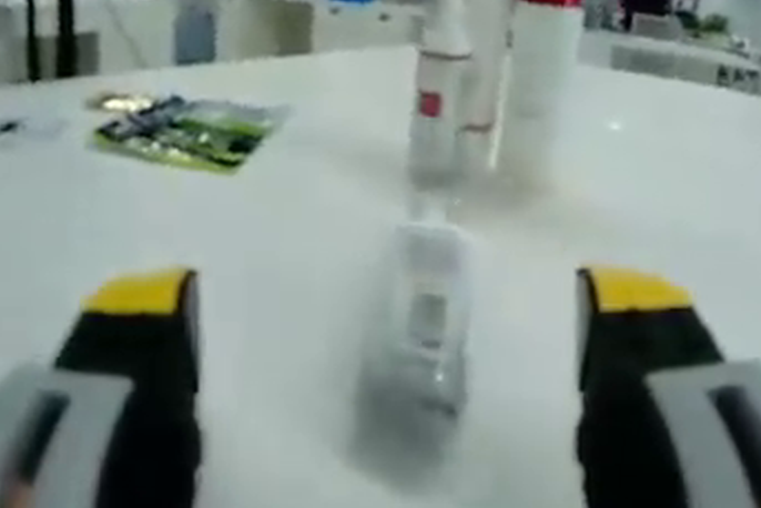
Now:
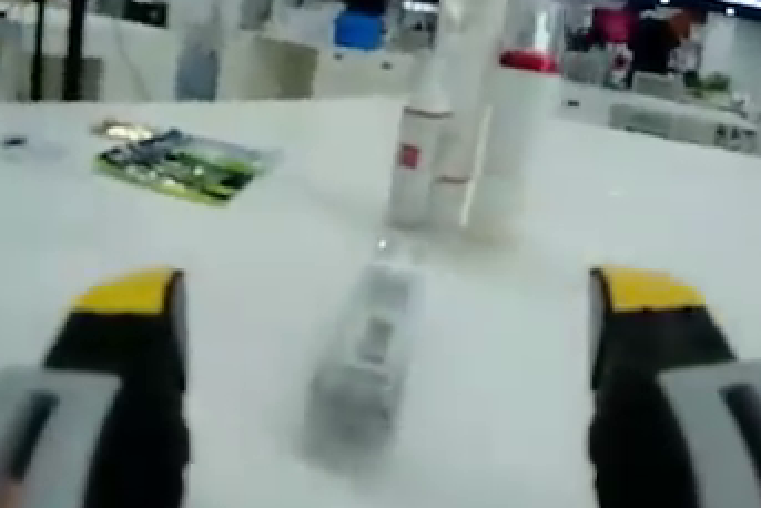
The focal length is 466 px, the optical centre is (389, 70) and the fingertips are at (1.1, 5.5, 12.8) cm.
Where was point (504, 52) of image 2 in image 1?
out of view
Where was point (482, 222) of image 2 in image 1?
[515, 167]
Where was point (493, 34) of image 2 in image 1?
out of view
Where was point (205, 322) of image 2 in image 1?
[222, 306]
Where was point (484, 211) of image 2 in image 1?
[517, 156]
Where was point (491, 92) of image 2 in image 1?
[512, 30]
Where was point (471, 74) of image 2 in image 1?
[489, 12]
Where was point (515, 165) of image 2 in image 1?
[546, 105]
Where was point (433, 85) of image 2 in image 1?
[452, 25]
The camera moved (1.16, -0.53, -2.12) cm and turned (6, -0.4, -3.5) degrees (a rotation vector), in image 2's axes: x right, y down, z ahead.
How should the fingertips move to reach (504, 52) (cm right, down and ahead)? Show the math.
Same point in image 1: out of view, so can't triangulate
Depth by eye ≈ 29.6 cm
Right of the camera ≈ 7.5 cm
Down from the camera ≈ -1.2 cm
From the fingertips = (right, down, depth) − fingertips = (7.5, -1.2, 29.6) − (1.1, 5.5, 12.8) = (6.4, -6.7, 16.8) cm
Would closing now pinch that exact spot? no
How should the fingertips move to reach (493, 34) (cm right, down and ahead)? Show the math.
Same point in image 1: out of view, so can't triangulate
Depth by eye ≈ 31.0 cm
Right of the camera ≈ 7.1 cm
Down from the camera ≈ -2.4 cm
From the fingertips = (right, down, depth) − fingertips = (7.1, -2.4, 31.0) − (1.1, 5.5, 12.8) = (6.0, -7.9, 18.2) cm
Would closing now pinch that exact spot? no
